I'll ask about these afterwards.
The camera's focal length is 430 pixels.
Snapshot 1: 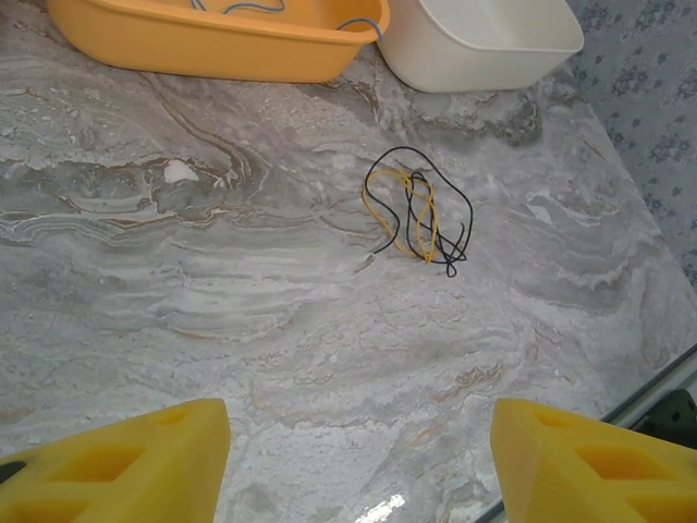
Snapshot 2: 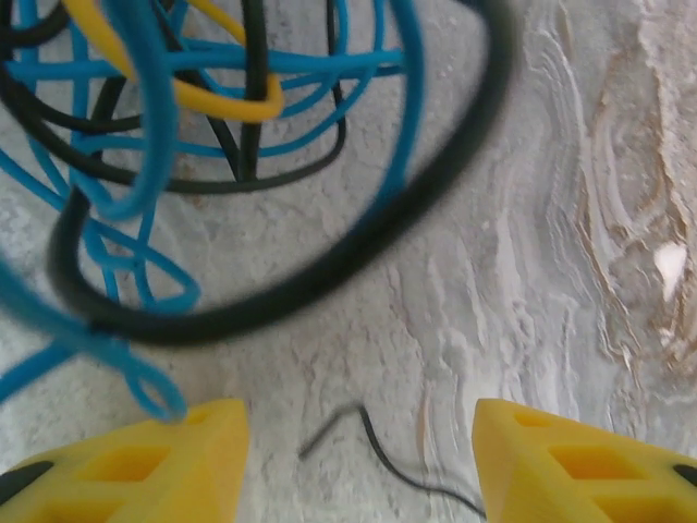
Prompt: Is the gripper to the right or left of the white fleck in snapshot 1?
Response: right

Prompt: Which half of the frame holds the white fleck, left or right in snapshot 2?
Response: right

